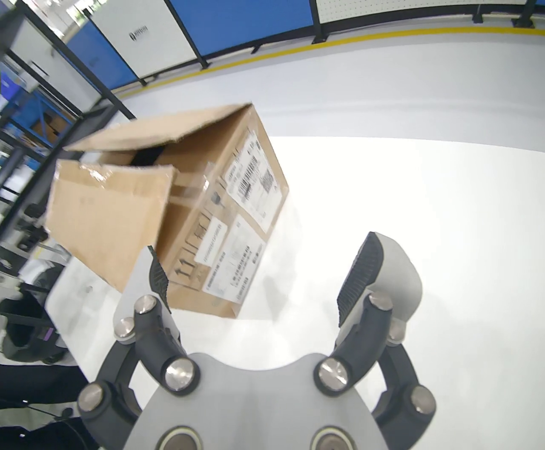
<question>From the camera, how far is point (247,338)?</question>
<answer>28.2 cm</answer>
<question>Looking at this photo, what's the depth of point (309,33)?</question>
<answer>182.3 cm</answer>
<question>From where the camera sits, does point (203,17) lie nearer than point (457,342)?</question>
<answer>no</answer>
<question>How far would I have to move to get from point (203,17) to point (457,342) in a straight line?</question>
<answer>303.4 cm</answer>
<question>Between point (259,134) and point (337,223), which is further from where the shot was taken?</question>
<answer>point (337,223)</answer>
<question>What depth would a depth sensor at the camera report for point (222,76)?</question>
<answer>221.4 cm</answer>
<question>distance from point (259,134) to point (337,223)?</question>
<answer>16.6 cm</answer>
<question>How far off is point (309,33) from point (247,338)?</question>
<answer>258.5 cm</answer>
